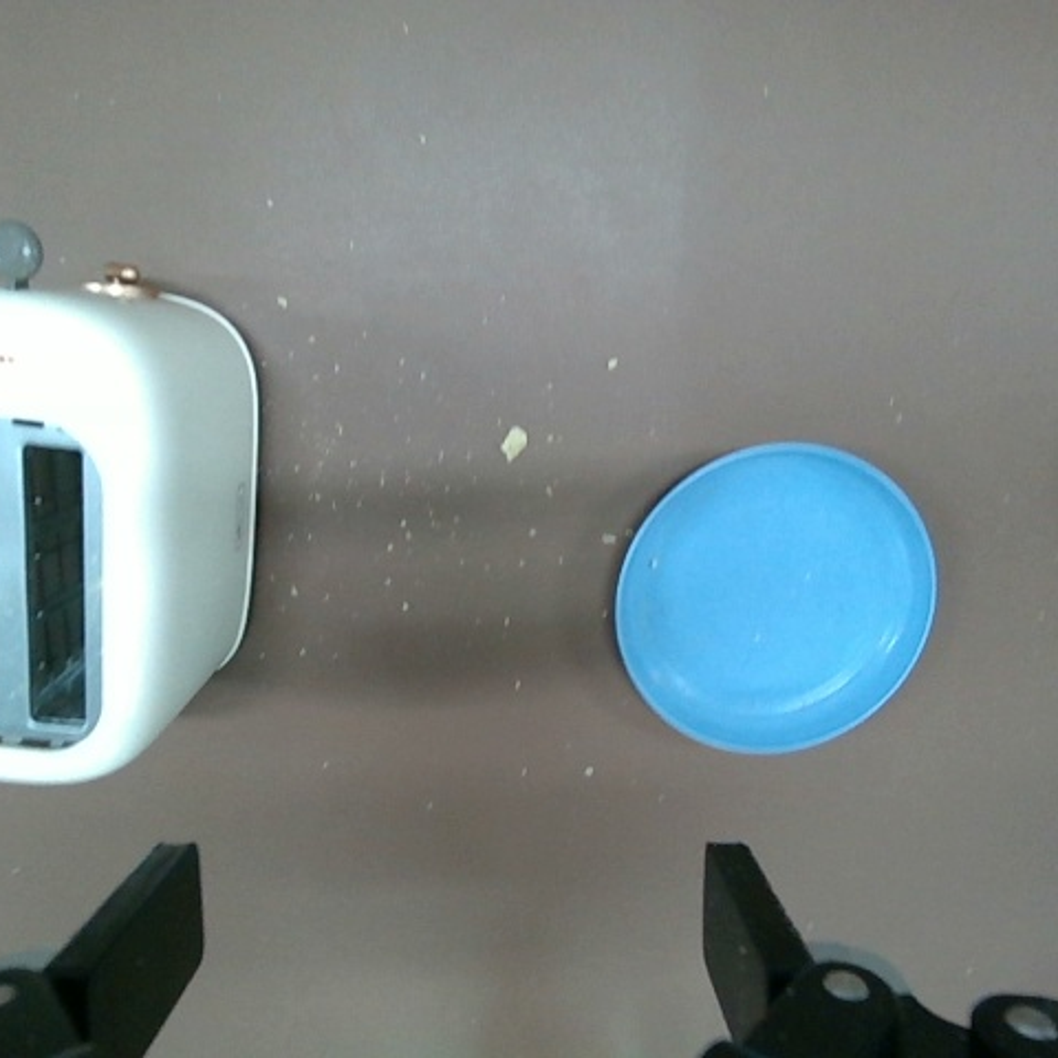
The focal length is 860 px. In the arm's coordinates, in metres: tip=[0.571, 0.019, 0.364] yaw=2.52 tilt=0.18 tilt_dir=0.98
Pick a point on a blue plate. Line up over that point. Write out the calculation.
Blue plate: at (779, 583)
Spot straight below the gripper: (488, 479)
Gap right in the image ≈ 0.181 m
Gap up in the image ≈ -0.070 m
Image right, in the arm's axes = (cos(yaw), sin(yaw)) = (cos(2.52), sin(2.52)) = (-0.813, 0.582)
Image up, in the arm's axes = (-sin(yaw), cos(yaw)) = (-0.582, -0.813)
Move = gap right × image right + gap up × image up = 0.181 × (-0.813, 0.582) + (-0.070) × (-0.582, -0.813) = (-0.106, 0.162) m
New position = tip + move = (0.571, 0.019) + (-0.106, 0.162) = (0.465, 0.181) m
Distance to move = √((-0.106)² + 0.162²) = 0.194 m
Lined up already (within 0.02 m)? 0.194 ≥ 0.02, so no
